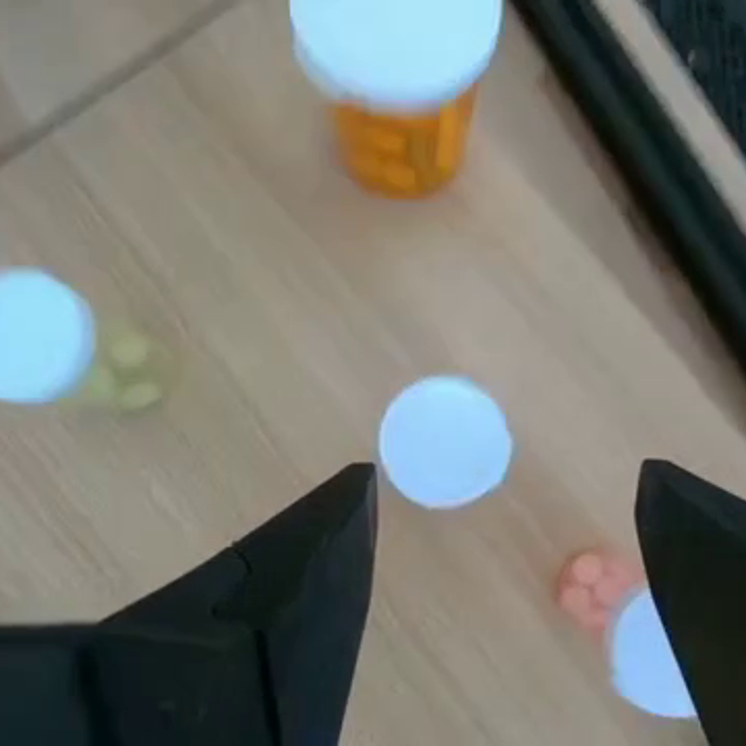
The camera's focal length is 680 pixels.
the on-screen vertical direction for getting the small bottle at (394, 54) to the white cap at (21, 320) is down
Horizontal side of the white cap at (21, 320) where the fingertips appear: right
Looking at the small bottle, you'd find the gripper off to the right in this shot.
